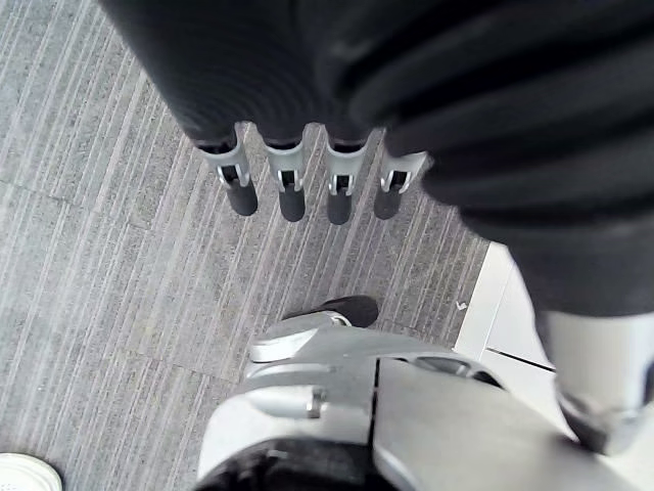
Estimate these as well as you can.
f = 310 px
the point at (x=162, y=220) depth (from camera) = 0.50 m.
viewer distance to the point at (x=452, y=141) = 0.06 m.
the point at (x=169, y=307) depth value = 0.51 m.
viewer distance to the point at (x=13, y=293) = 0.49 m.
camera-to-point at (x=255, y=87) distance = 0.07 m.
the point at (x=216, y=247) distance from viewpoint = 0.51 m.
